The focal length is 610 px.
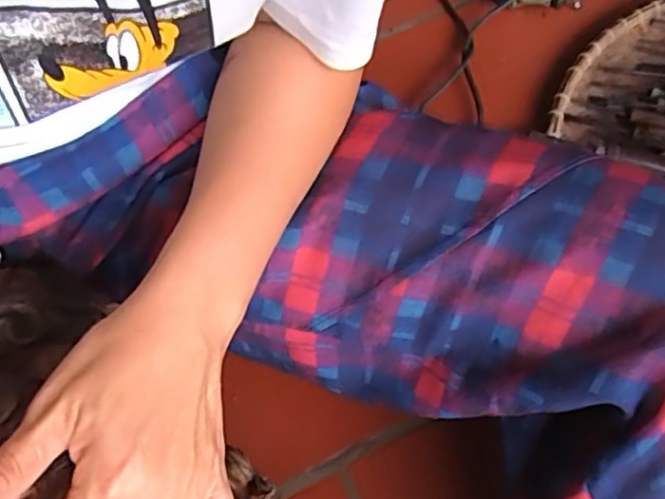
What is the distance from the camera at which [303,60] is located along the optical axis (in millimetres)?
340

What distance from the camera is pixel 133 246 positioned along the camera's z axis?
0.402m

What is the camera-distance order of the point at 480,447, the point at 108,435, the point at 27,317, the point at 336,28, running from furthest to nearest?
the point at 480,447, the point at 27,317, the point at 336,28, the point at 108,435

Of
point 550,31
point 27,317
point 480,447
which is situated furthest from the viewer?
point 550,31

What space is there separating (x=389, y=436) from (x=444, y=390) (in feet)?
0.485

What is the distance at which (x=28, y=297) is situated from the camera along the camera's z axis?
0.356m

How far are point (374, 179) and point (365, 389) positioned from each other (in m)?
0.154

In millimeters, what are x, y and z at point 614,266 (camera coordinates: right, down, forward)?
(141, 9, 306)

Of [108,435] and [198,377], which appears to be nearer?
[108,435]

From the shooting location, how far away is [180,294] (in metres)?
0.275

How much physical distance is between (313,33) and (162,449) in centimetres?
21.9

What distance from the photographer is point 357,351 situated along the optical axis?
1.265 ft

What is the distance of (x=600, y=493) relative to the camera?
30.2 centimetres

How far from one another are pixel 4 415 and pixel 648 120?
0.610 meters

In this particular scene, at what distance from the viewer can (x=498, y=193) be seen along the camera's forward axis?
333mm

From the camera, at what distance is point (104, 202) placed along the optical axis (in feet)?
1.273

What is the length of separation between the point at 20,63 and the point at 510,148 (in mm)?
253

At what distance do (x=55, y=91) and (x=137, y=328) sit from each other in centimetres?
11.1

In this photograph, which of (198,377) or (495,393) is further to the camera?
(495,393)

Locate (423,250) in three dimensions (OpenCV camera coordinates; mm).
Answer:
(51, 1, 342)

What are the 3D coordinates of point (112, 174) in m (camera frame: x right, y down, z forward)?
(-0.133, -0.044, 0.373)

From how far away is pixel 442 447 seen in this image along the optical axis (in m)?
0.486

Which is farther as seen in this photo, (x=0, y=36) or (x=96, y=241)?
(x=96, y=241)
